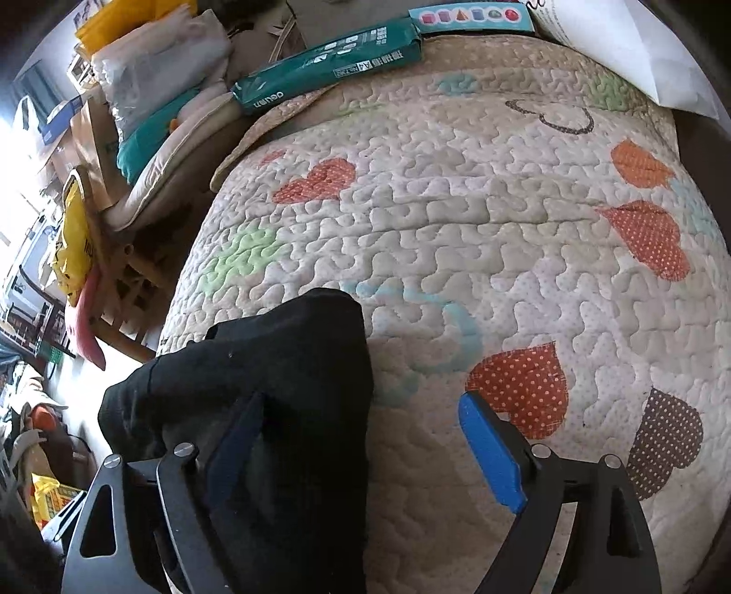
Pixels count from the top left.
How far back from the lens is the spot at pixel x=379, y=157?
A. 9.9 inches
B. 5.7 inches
A.
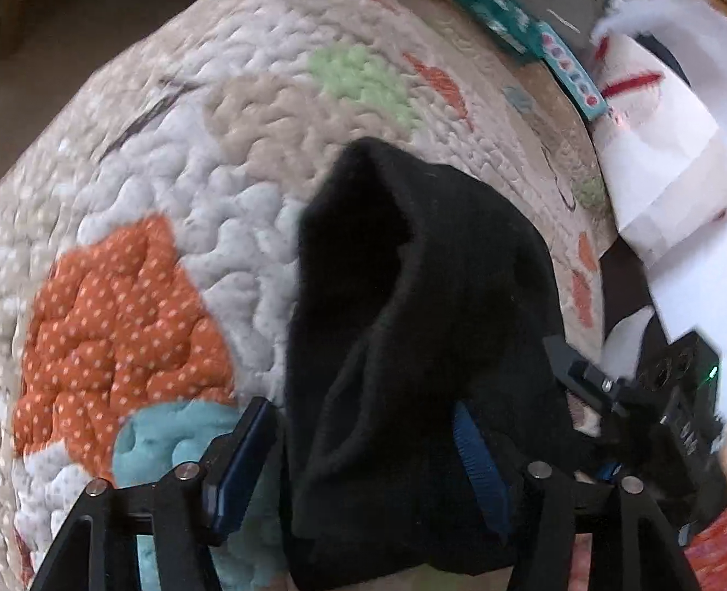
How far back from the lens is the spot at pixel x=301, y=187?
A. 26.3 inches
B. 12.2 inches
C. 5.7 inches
C.
